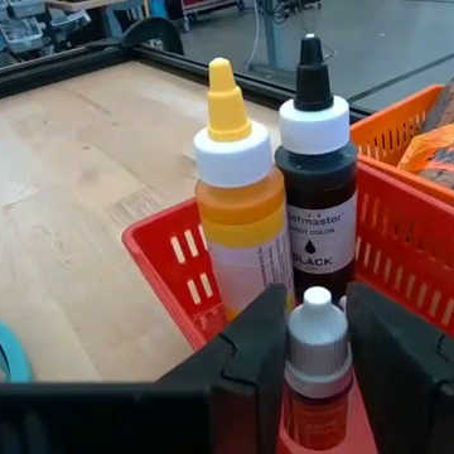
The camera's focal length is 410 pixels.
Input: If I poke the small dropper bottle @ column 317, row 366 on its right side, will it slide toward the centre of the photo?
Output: yes
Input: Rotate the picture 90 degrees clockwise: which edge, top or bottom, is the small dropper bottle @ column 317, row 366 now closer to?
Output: bottom
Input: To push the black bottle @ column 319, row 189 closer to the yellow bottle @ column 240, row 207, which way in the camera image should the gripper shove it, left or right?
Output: left
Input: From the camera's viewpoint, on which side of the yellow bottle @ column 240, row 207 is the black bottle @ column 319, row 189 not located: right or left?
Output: left
